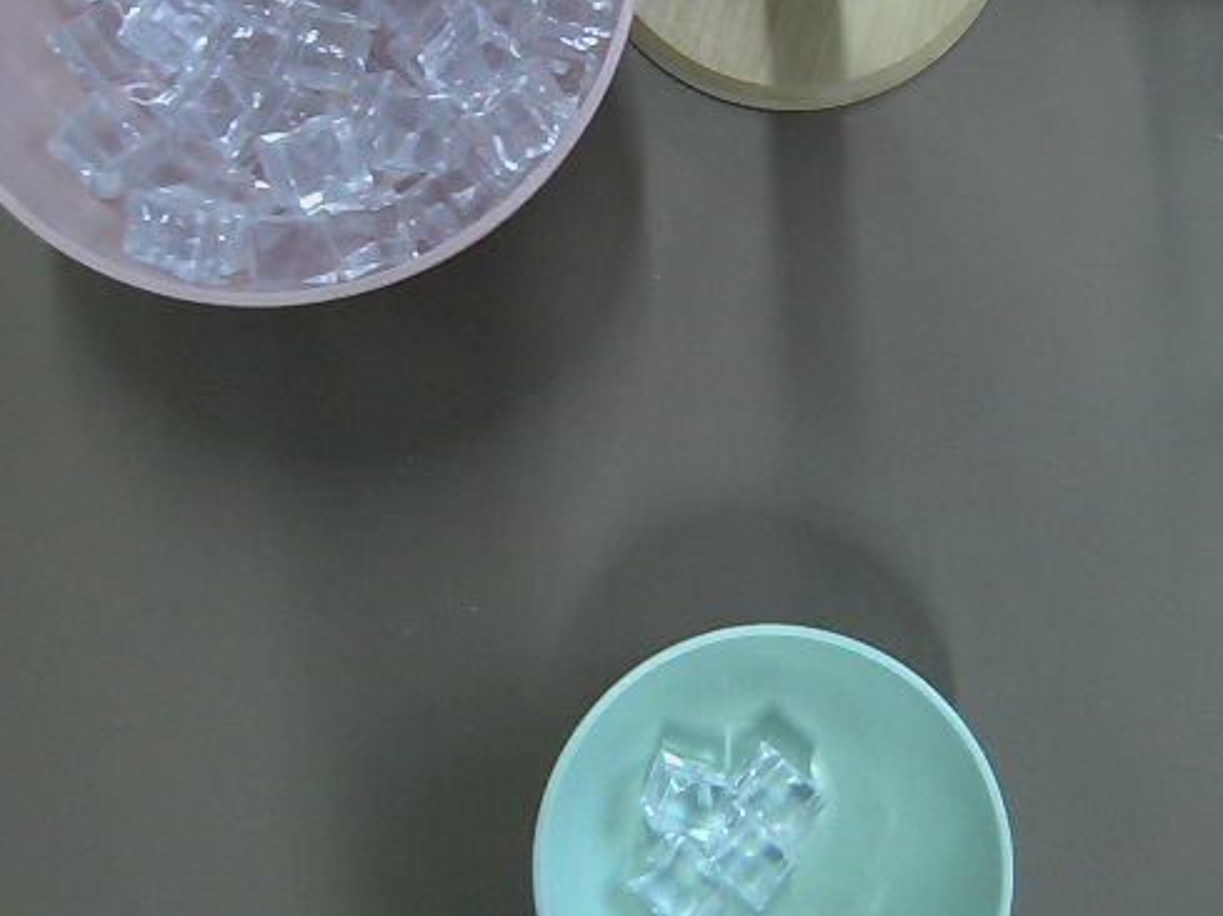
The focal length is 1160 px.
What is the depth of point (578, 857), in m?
0.371
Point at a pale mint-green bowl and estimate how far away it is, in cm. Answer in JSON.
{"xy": [906, 867], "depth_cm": 37.1}
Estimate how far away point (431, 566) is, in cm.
39.0
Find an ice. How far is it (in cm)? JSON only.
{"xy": [674, 887], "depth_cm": 37.4}
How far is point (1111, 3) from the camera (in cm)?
39.9
